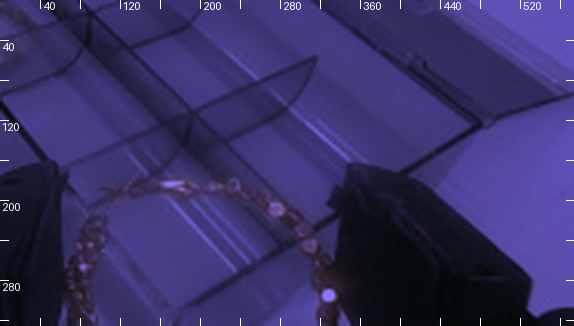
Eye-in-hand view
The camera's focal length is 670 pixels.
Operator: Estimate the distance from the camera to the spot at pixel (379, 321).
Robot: 9.3 centimetres
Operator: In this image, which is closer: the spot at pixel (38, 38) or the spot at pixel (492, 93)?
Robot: the spot at pixel (38, 38)
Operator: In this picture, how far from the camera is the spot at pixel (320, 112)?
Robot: 25.7 centimetres
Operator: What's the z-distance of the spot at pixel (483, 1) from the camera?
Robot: 35.9 centimetres
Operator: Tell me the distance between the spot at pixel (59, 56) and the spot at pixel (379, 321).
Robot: 18.8 centimetres
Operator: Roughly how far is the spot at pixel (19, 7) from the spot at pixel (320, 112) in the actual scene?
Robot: 12.7 centimetres
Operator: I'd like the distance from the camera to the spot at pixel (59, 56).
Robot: 24.2 centimetres
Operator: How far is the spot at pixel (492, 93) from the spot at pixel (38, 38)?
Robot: 19.0 centimetres
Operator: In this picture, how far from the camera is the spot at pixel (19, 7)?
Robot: 25.8 centimetres
